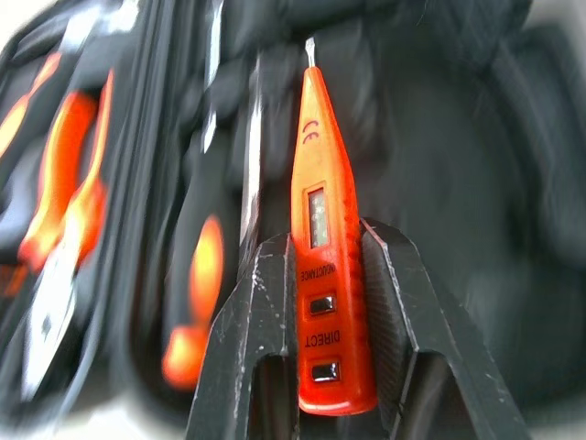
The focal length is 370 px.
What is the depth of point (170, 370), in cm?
10.6
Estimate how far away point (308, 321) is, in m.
0.09
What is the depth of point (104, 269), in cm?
12.8
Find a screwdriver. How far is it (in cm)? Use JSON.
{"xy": [336, 373], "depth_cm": 7.7}
